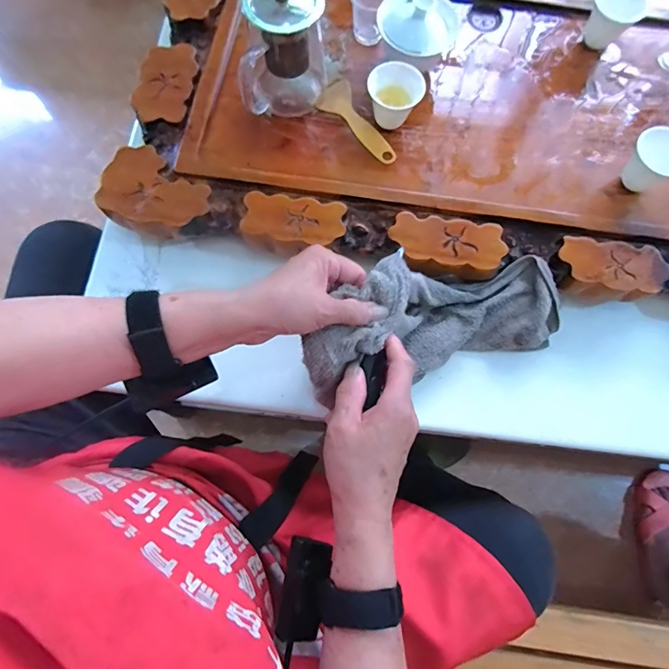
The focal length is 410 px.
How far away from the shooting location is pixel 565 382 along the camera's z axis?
0.450m

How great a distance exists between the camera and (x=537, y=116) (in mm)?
493

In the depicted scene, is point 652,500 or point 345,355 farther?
point 652,500

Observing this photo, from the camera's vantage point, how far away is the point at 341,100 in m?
0.475

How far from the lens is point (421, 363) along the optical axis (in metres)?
0.417

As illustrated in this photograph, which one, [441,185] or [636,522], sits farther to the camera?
[636,522]

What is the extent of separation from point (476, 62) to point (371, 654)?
2.000ft

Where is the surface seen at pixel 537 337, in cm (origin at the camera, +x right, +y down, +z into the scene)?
(21.0, 0.3, 42.4)

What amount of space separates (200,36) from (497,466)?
88.7 centimetres

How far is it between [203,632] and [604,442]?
16.47 inches

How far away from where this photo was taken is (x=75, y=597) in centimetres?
17.3

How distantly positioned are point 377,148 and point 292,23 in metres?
0.143

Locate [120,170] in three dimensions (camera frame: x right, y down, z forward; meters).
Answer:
(-0.226, -0.173, 0.434)

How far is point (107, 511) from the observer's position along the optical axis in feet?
0.811

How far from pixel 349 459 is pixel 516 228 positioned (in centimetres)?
31.8

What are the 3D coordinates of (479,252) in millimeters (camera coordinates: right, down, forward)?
(150, -85, 423)

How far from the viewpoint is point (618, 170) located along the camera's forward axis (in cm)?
47.1

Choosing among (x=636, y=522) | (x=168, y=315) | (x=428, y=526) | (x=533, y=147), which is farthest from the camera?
(x=636, y=522)

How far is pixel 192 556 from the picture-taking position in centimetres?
27.0

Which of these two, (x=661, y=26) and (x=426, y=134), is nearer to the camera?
(x=426, y=134)

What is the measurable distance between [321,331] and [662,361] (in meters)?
0.404

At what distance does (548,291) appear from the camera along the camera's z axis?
423 mm

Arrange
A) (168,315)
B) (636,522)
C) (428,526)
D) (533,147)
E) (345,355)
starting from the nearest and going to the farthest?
(168,315)
(345,355)
(428,526)
(533,147)
(636,522)
